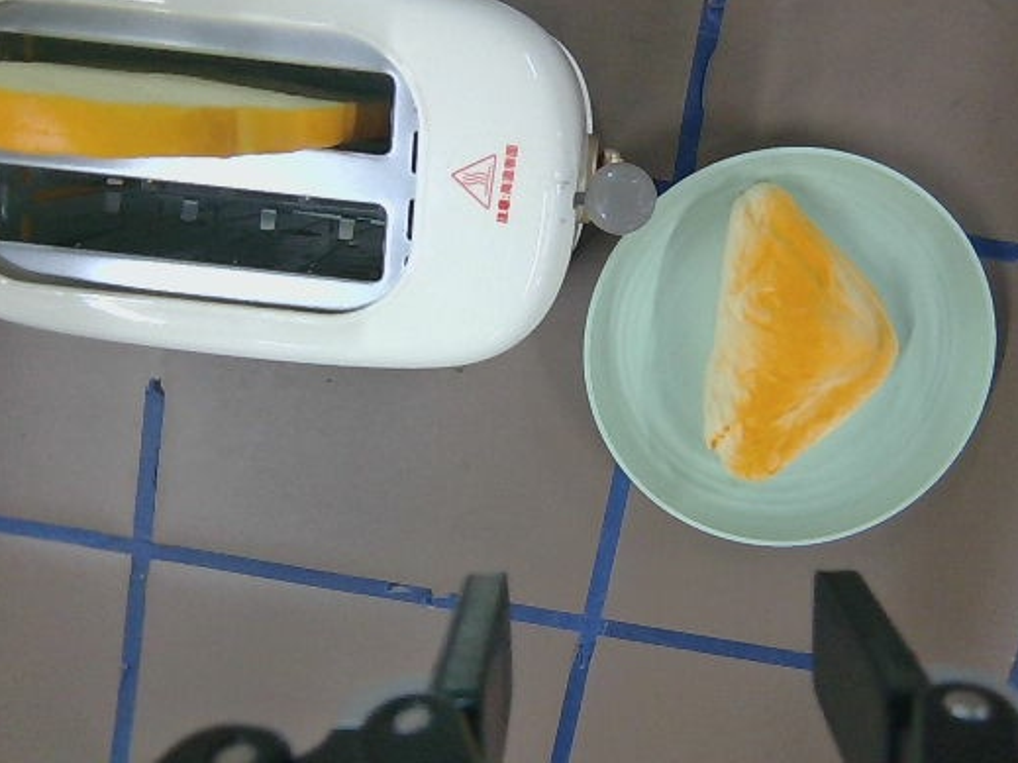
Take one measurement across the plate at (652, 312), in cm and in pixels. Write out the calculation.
Actual size ≈ 19.6 cm
Opposite edges: (645, 491), (935, 202)
Apparent size = √((935 − 645)² + (491 − 202)²) = 409 px
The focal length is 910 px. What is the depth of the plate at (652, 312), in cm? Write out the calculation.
Depth = focal length × actual size / apparent size = 910 × 19.6 / 409 = 43.6 cm
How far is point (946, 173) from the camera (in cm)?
44.3
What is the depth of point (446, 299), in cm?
29.7
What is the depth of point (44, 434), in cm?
46.9
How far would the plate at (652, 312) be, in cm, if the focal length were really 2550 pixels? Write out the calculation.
Depth = focal length × actual size / apparent size = 2550 × 19.6 / 409 = 122.2 cm
